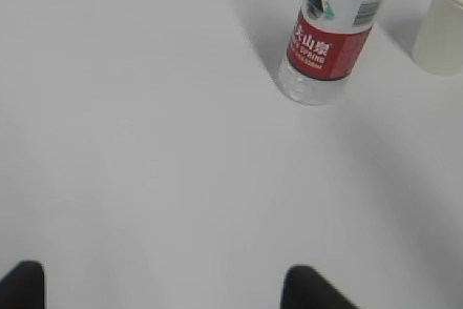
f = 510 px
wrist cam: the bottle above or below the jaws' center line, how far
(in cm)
Up: 1.8 centimeters
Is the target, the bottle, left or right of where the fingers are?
Right
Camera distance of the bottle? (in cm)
40.7 centimeters
